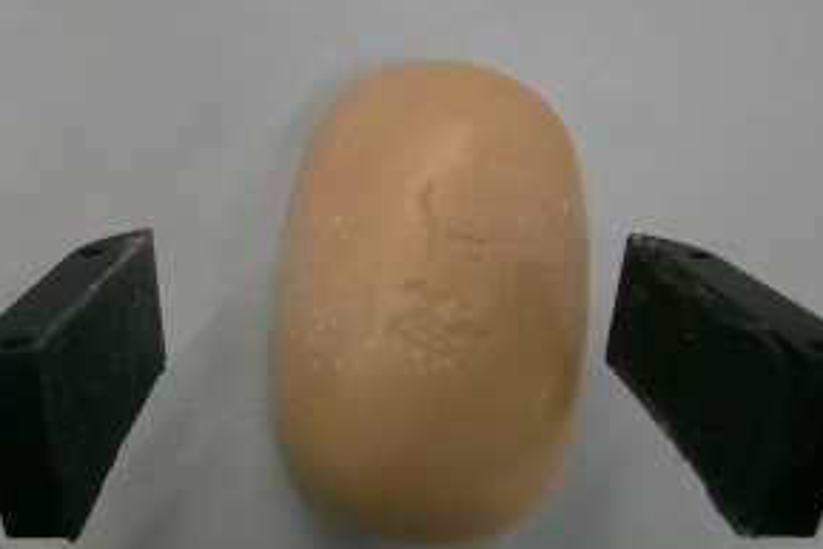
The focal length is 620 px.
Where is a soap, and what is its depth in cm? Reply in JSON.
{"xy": [428, 325], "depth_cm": 10.5}
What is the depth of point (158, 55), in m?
0.142
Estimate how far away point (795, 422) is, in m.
0.070
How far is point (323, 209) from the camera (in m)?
0.112
